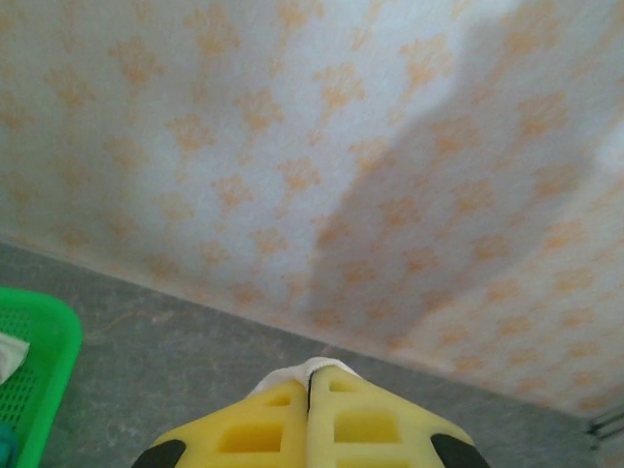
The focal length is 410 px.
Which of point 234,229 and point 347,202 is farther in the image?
point 234,229

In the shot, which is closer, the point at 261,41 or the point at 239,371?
the point at 261,41

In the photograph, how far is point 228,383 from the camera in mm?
588

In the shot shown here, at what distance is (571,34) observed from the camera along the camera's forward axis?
1.287ft

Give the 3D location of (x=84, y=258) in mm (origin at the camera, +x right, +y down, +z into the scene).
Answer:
(-360, 39, 634)

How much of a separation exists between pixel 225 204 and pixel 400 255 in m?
0.259

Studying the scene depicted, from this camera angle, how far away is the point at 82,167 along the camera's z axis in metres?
0.536

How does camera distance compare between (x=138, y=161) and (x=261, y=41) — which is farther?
(x=138, y=161)

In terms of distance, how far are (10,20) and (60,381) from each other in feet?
1.264

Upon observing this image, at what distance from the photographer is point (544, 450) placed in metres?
0.723

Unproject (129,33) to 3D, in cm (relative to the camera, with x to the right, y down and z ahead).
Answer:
(-19.1, -21.0, 42.2)

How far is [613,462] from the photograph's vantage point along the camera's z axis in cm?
79.1

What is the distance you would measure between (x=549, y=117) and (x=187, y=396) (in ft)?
1.853

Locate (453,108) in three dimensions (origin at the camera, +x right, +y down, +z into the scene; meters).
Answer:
(0.154, -0.137, 0.447)

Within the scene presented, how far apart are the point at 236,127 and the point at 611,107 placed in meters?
0.407

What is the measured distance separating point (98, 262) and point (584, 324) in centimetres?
78.3

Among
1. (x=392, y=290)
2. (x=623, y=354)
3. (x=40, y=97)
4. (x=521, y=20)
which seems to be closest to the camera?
(x=521, y=20)

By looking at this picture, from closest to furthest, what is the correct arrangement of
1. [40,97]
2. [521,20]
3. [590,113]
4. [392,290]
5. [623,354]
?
[521,20] < [590,113] < [40,97] < [392,290] < [623,354]

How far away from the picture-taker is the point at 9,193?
1.879 feet

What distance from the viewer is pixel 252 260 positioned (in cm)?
62.2

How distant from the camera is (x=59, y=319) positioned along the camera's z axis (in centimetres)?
46.8

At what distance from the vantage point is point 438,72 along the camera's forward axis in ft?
1.394

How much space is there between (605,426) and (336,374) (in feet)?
3.273
